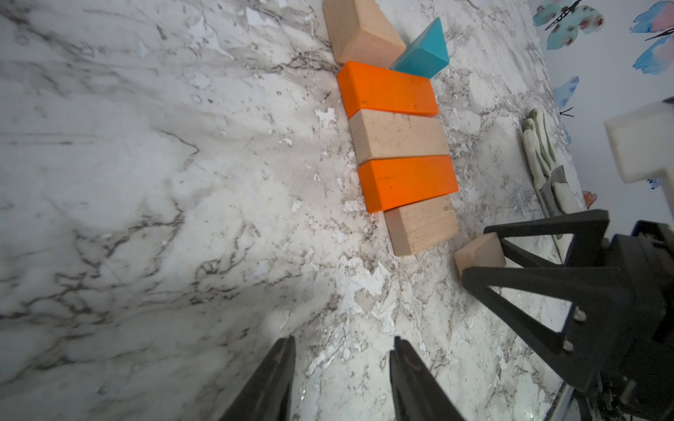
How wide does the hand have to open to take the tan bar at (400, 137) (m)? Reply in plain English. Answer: The span of the tan bar at (400, 137) from edge to edge is 0.030 m.
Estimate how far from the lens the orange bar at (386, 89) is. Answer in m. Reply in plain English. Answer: The camera is separated from the orange bar at (386, 89) by 0.160 m.
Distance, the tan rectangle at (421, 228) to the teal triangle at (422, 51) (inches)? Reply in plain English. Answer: The estimated distance from the teal triangle at (422, 51) to the tan rectangle at (421, 228) is 4.7 in.
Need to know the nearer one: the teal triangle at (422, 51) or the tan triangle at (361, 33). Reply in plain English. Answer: Of the teal triangle at (422, 51) and the tan triangle at (361, 33), the shallower in depth is the tan triangle.
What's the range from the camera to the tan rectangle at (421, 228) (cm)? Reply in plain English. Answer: The camera sees the tan rectangle at (421, 228) at a depth of 15.4 cm.
